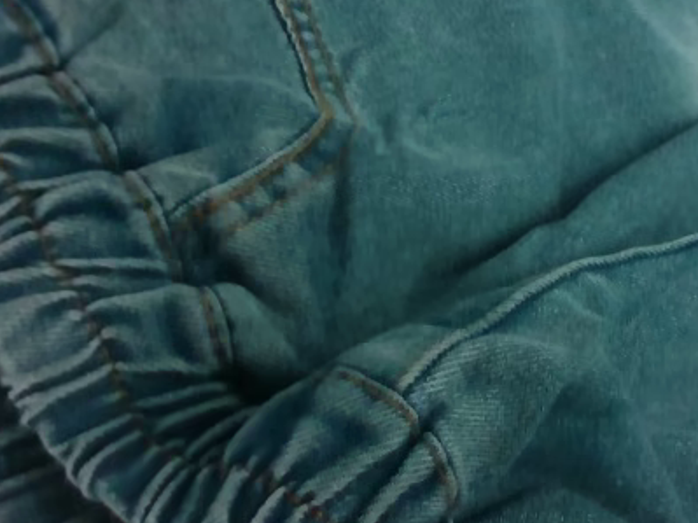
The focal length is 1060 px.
What's the as-the-crow-flies distance from the spot at pixel (x=375, y=375) to the spot at pixel (x=63, y=126), in cm?
approx 7.8 cm

At what distance from the camera does the spot at pixel (x=63, y=126) appear, in cm?
Looks like 21.4 cm.

Quick one: the spot at pixel (x=667, y=76) nearer the lens than the spot at pixel (x=41, y=23)? Write 1 for yes and 0 for no.
0

the depth at the spot at pixel (x=189, y=352), in cm?
Depth: 20.3 cm.

If I'm looking through this camera, how far away is the spot at pixel (x=376, y=214), in cm?
That's 24.3 cm.

